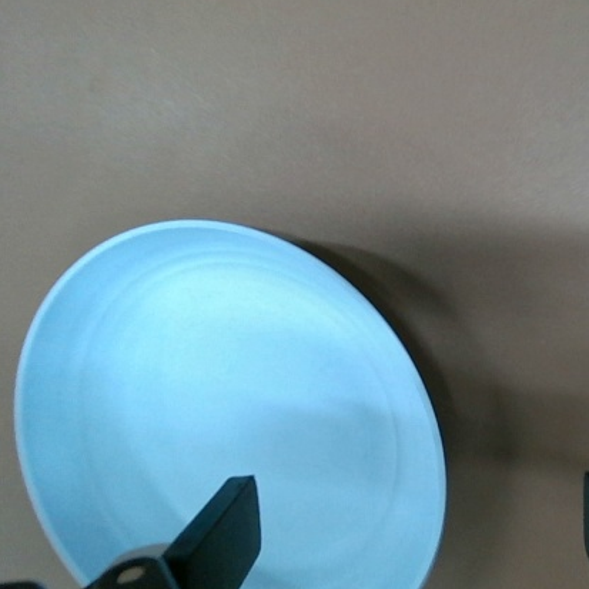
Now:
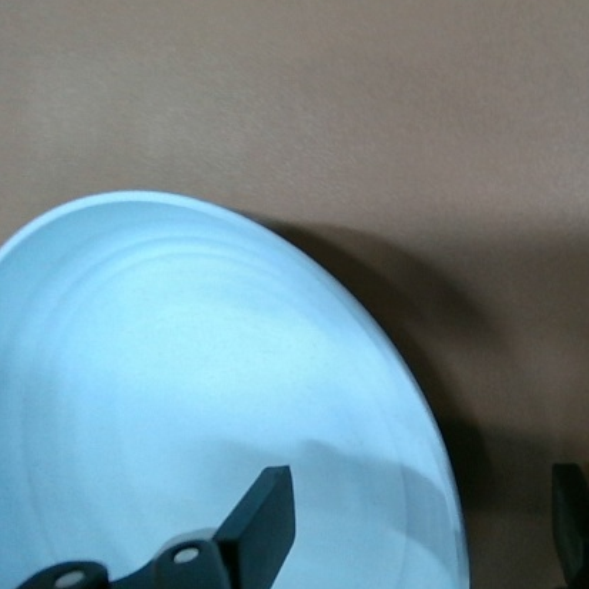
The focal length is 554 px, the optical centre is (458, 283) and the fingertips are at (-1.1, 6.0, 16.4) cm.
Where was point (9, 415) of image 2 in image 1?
[69, 400]
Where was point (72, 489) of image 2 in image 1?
[123, 456]
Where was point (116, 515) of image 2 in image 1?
[163, 473]
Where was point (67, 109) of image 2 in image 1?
[118, 141]
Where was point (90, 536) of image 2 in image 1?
[140, 491]
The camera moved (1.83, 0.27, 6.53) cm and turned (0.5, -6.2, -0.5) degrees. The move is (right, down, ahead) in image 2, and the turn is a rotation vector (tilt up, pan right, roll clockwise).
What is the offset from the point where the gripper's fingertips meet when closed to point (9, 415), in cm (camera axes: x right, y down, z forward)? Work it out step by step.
Match in image 1: (69, 400)
Lens distortion: small
With the camera's turn undone = (69, 400) rotated by (-0.5, 6.2, 0.5) degrees = (151, 394)
Disparity in x = 151 - 9 = 142 px
Pixels from centre = 151 - 458 = -307 px
Depth = (focal length * move right - pixels from centre * move ahead) / disparity = (554 * 1.83 - (-307) * 6.53) / 142 = (1013.82 - (-2004.71)) / 142 = 3018.53 / 142 = 21.3 cm
Right of the camera ~ -17.5 cm
Down from the camera ~ 5.1 cm
Offset = (right, down, depth) - fingertips = (-17.5, 5.1, 21.3) - (-1.1, 6.0, 16.4) = (-16.4, -0.9, 4.9) cm
Between the fingers? no
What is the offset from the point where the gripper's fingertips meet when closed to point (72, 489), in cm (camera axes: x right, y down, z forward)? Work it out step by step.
Match in image 1: (123, 456)
Lens distortion: small
With the camera's turn undone = (123, 456) rotated by (-0.5, 6.2, 0.5) degrees = (198, 449)
Disparity in x = 198 - 72 = 126 px
Pixels from centre = 198 - 458 = -260 px
Depth = (focal length * move right - pixels from centre * move ahead) / disparity = (554 * 1.83 - (-260) * 6.53) / 126 = (1013.82 - (-1697.8)) / 126 = 2711.62 / 126 = 21.5 cm
Right of the camera ~ -15.2 cm
Down from the camera ~ 8.1 cm
Offset = (right, down, depth) - fingertips = (-15.2, 8.1, 21.5) - (-1.1, 6.0, 16.4) = (-14.1, 2.1, 5.1) cm
Between the fingers? no
